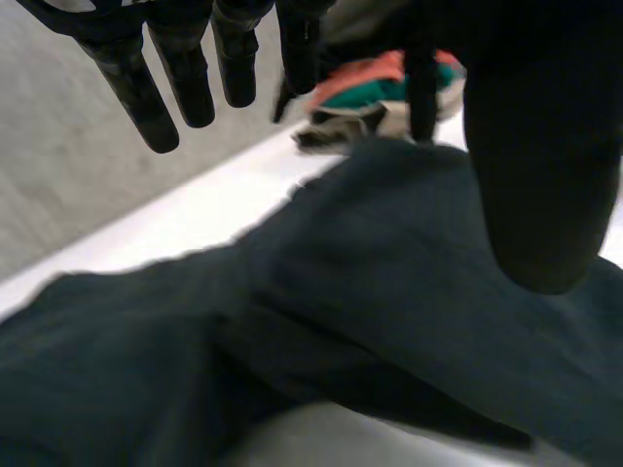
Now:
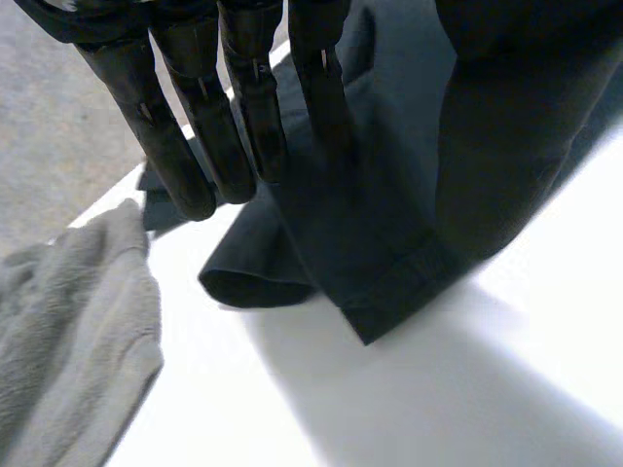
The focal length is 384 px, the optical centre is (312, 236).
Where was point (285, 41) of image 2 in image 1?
[133, 219]
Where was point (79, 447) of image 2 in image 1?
out of view
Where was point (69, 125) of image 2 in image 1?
out of view
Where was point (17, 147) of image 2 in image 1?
out of view
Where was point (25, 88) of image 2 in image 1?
out of view
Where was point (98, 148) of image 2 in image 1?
out of view
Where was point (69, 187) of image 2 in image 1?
out of view
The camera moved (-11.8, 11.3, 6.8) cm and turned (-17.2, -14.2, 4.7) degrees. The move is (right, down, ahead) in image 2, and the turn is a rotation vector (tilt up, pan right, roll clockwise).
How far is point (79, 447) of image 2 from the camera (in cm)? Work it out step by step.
Same point in image 1: out of view, so can't triangulate
Estimated depth ≈ 19.0 cm
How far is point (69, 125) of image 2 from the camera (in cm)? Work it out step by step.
Same point in image 1: out of view, so can't triangulate
Estimated depth ≈ 56.6 cm
